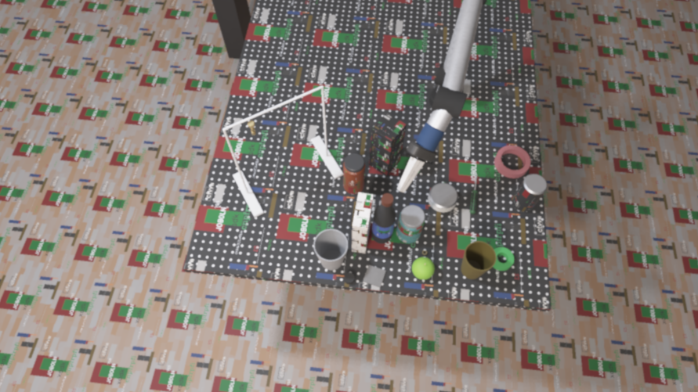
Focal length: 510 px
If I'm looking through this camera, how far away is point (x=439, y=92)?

About 4 feet

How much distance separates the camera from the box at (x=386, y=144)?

About 5 feet

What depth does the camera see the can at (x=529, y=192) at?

About 5 feet

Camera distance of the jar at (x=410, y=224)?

About 5 feet

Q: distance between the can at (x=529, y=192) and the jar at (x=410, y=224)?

About 1 foot

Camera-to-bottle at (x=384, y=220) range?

About 4 feet

